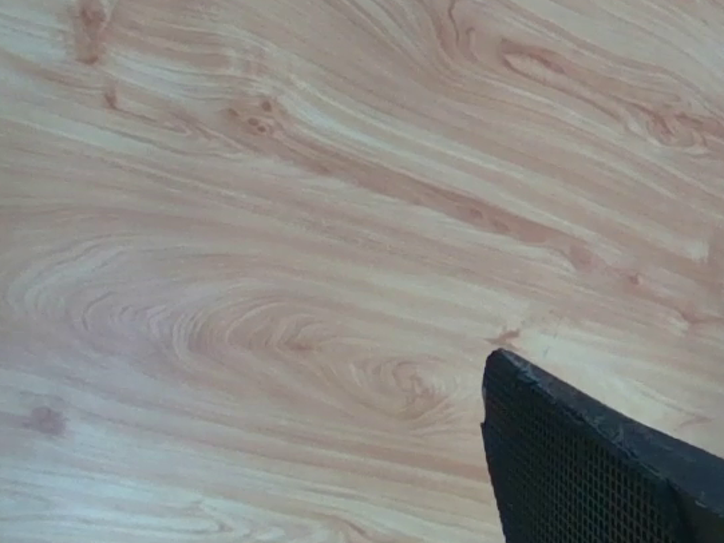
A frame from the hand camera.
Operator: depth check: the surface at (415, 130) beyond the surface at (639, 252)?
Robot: No
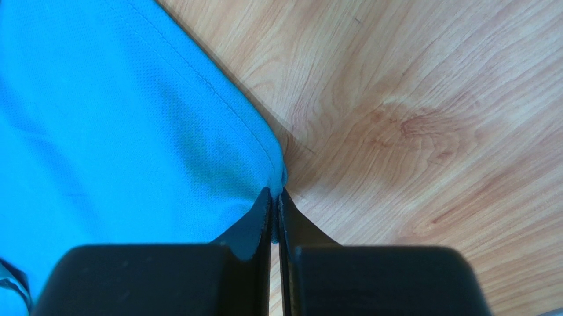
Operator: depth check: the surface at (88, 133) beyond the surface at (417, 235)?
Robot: Yes
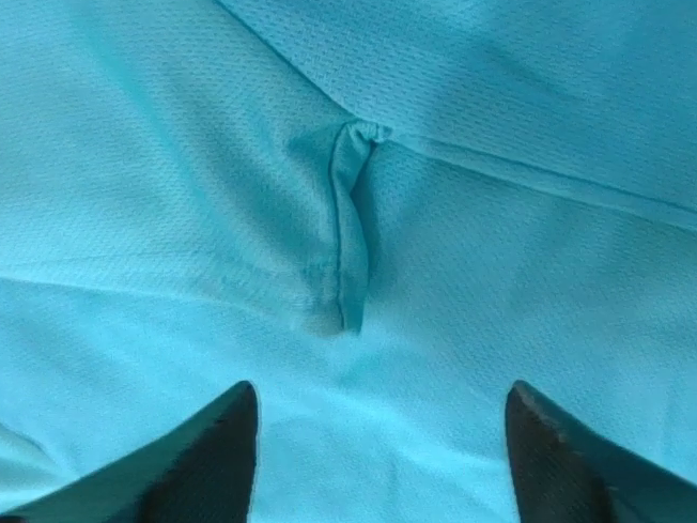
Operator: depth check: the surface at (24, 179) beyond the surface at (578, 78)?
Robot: Yes
